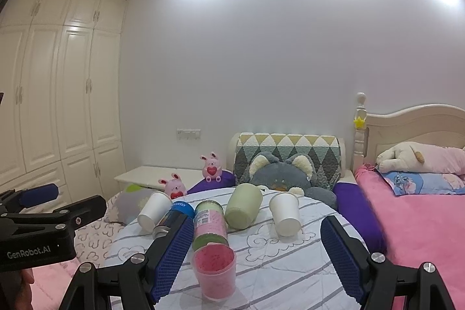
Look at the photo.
- distance from the white paper cup at 153,212 to the round striped table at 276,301?
(1) 200 mm
(2) 322 mm
- (2)
- What's nearer the camera in this picture, the pale green cup at 244,210 or the round striped table?
(1) the round striped table
(2) the pale green cup
- (1)
- Depth-wise, which is further back, the pink cup at 215,272 or the white paper cup at 153,212?
(1) the white paper cup
(2) the pink cup
- (1)
- width of the pale green cup at 244,210?
(1) 319 mm
(2) 74 mm
(3) 153 mm
(4) 663 mm
- (2)
